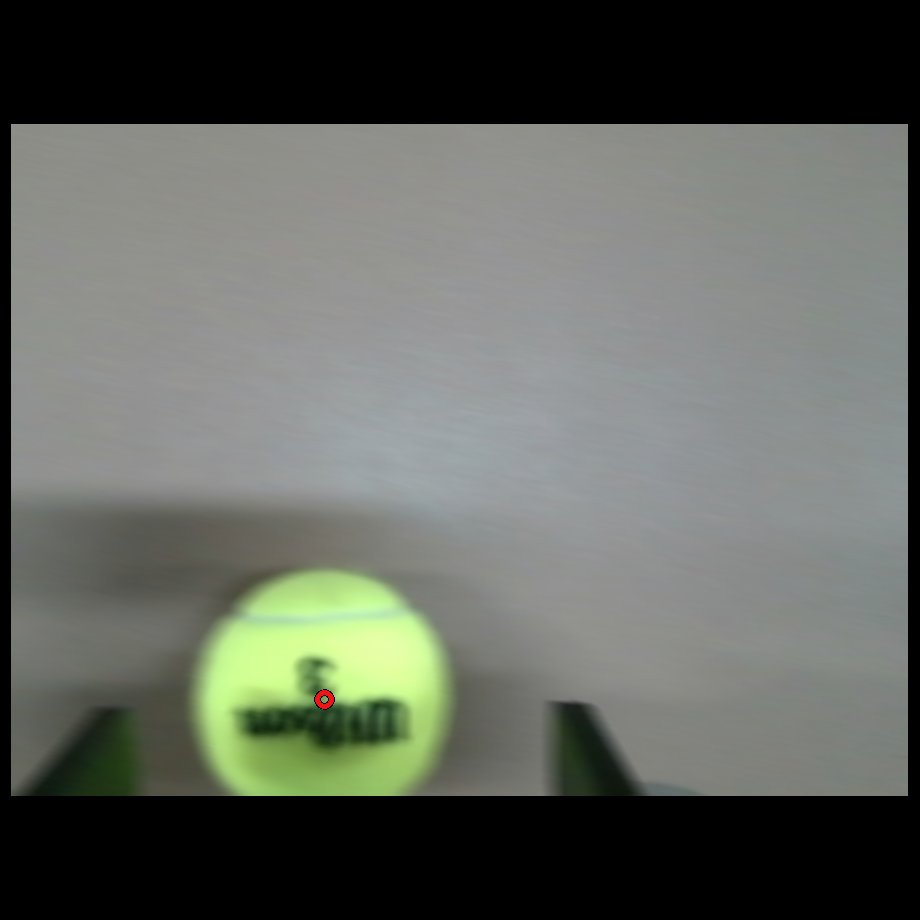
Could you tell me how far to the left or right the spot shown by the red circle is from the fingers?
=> 5mm to the left.
